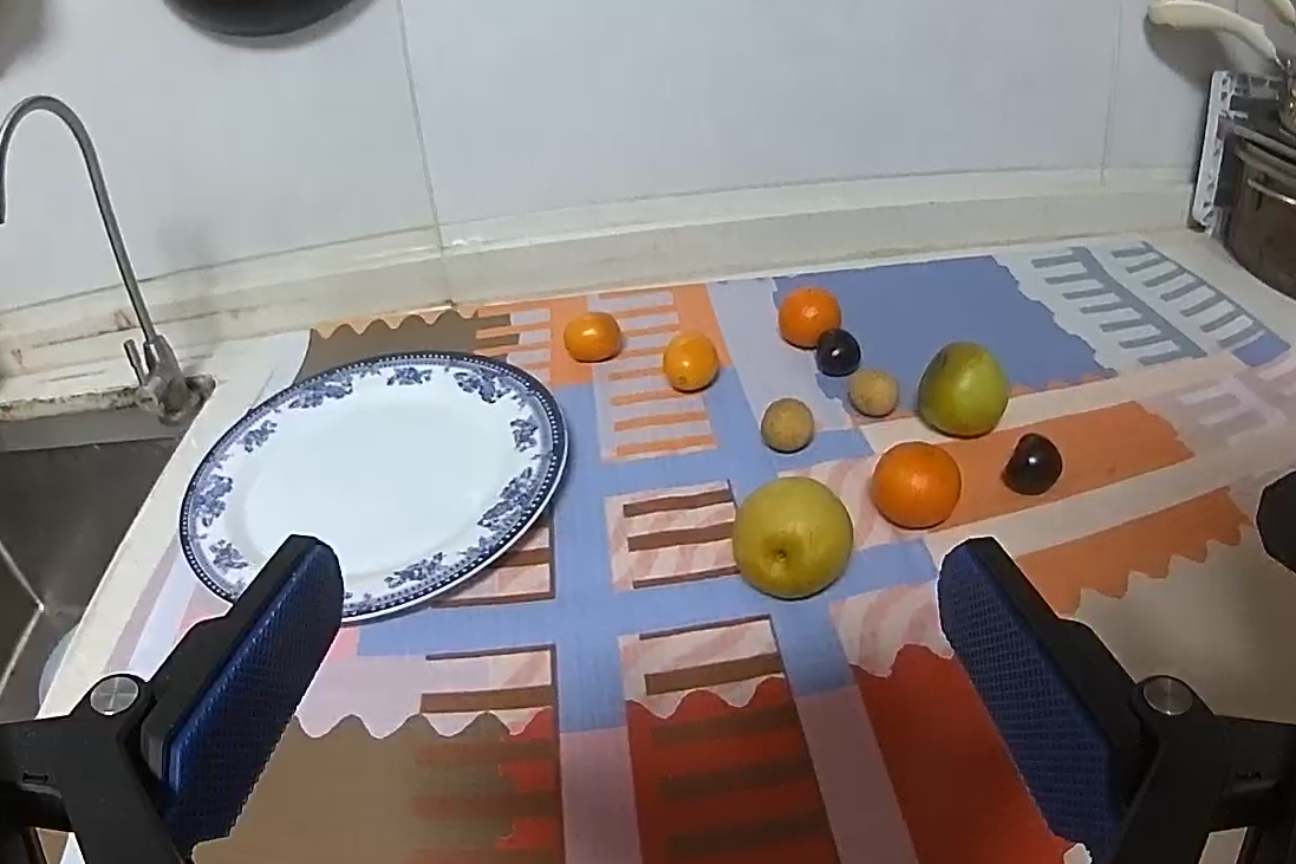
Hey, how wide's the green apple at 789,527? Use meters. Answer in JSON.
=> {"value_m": 0.047}
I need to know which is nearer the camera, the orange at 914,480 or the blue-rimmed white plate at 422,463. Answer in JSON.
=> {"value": "orange"}
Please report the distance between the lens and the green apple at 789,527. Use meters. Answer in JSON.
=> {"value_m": 0.265}
